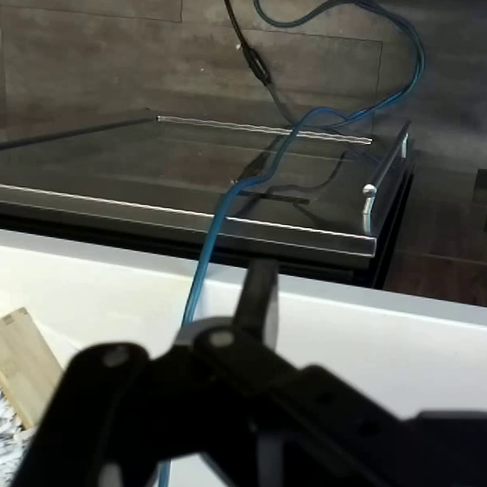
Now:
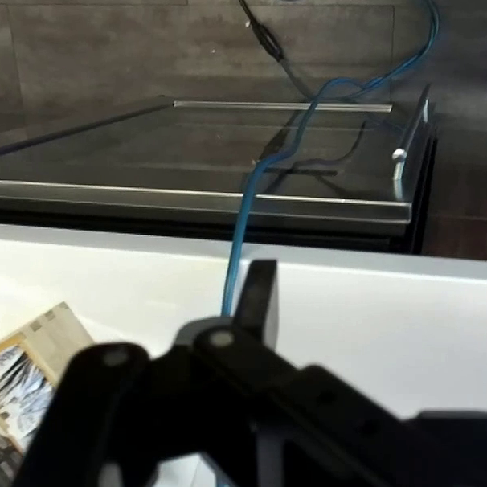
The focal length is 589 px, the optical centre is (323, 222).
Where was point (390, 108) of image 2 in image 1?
[370, 141]
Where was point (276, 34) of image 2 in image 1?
[265, 58]
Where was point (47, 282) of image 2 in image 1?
[9, 286]
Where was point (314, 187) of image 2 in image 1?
[286, 213]
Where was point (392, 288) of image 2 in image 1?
[351, 319]
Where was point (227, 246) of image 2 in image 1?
[193, 265]
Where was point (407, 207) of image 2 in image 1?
[373, 241]
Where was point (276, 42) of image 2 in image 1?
[265, 66]
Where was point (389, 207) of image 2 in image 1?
[355, 240]
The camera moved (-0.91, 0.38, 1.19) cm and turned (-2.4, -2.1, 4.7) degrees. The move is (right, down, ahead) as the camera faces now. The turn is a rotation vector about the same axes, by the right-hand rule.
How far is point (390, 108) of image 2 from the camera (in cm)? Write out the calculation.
Same point in image 1: (370, 141)
Lens distortion: small
Corrected for the turn = (370, 141) rotated by (2.4, 2.1, -4.7) degrees = (384, 111)
Shift in x = 384 - 390 = -6 px, too small to triangulate
Estimated depth: about 110.8 cm
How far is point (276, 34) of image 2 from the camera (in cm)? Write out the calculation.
Same point in image 1: (265, 58)
Lens distortion: small
Corrected for the turn = (265, 58) rotated by (2.4, 2.1, -4.7) degrees = (272, 36)
Shift in x = 272 - 276 = -4 px, too small to triangulate
Estimated depth: about 132.1 cm
